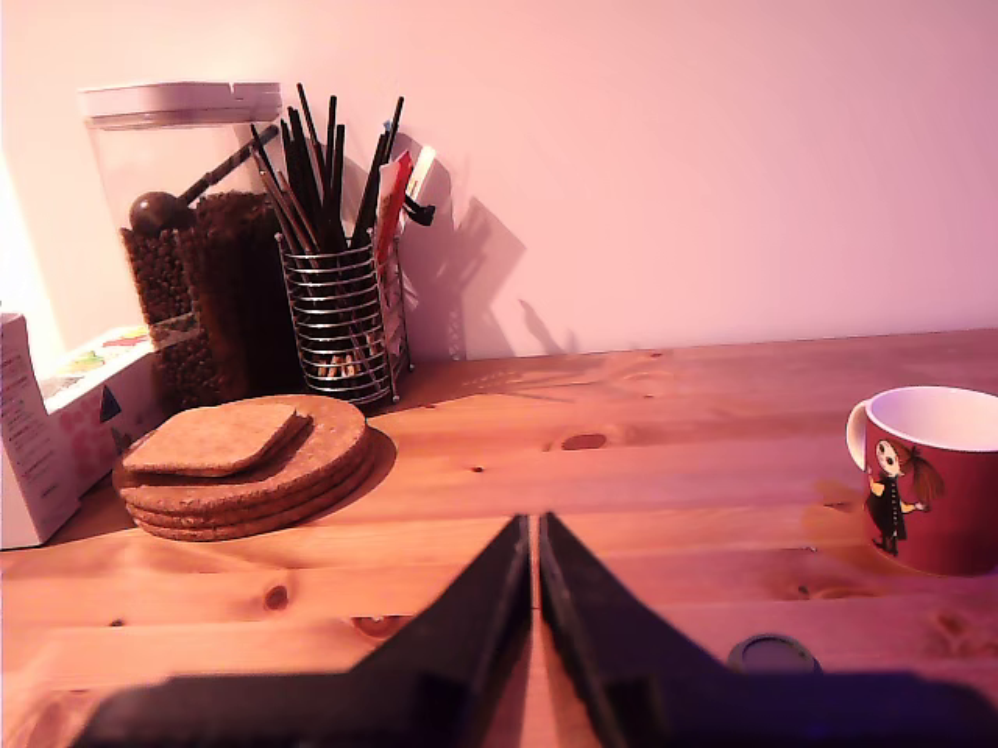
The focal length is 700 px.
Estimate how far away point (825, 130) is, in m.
0.659
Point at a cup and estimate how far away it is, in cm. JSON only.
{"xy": [923, 443], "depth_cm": 35.4}
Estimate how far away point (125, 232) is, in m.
0.564
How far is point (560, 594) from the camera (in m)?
0.096
